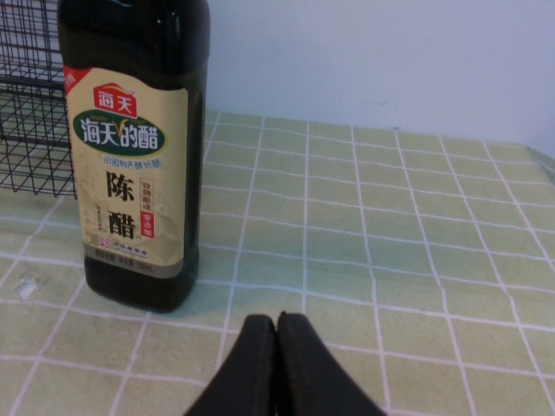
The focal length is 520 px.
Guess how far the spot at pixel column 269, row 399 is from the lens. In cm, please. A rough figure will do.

Somewhere near 8 centimetres.

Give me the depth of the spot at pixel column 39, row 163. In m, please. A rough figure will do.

Somewhere near 0.46 metres.

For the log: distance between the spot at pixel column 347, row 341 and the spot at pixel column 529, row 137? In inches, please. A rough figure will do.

Estimated: 15 inches.

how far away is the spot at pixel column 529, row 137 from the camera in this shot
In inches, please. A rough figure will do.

It's roughly 24 inches from the lens.

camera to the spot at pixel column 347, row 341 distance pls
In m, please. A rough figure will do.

It's roughly 0.34 metres from the lens.

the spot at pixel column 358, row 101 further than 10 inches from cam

yes

